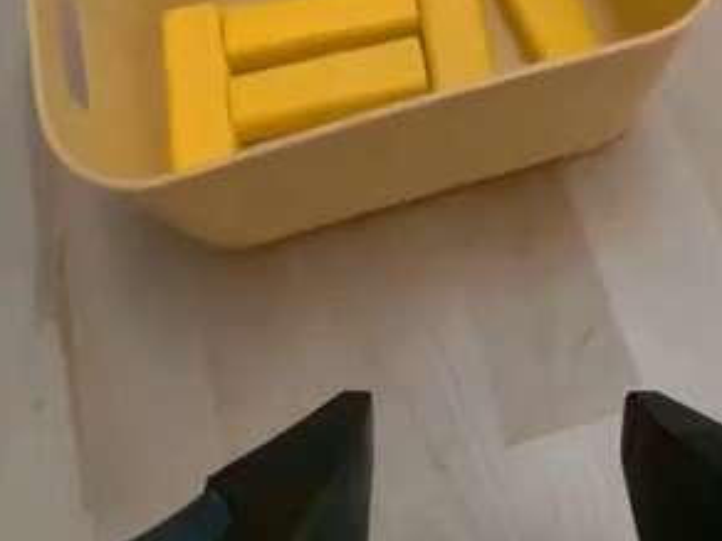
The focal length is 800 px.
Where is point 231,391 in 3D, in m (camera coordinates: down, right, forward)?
(0.041, -0.044, 0.277)

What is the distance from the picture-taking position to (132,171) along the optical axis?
28.3cm

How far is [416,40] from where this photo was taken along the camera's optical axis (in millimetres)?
296

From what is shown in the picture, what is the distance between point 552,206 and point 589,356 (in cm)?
5.6

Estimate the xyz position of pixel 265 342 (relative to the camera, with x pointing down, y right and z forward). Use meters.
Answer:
(0.025, -0.032, 0.282)

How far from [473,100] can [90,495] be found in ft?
0.591

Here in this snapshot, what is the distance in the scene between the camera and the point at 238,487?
7.4 cm

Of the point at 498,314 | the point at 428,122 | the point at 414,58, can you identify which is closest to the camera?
the point at 428,122

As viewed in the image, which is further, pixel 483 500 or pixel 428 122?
pixel 483 500

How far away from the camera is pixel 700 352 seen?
0.252m

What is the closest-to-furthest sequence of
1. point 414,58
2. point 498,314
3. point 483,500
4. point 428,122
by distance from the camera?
point 428,122
point 483,500
point 498,314
point 414,58

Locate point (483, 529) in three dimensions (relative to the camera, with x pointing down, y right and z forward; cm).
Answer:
(8.1, 3.8, 24.5)

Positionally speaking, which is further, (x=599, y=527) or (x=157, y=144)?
(x=157, y=144)

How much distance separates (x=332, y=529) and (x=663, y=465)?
0.038 m

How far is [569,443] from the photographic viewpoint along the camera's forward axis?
24.9cm

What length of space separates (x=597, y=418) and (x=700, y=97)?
0.417 feet

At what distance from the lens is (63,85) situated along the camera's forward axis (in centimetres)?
25.0

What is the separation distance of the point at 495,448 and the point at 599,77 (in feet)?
0.390

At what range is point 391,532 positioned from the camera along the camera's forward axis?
25.0cm

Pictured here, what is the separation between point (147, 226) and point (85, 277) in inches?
1.15

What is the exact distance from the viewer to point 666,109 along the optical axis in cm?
28.6

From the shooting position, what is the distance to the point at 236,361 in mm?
281

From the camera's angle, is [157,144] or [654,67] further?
[157,144]
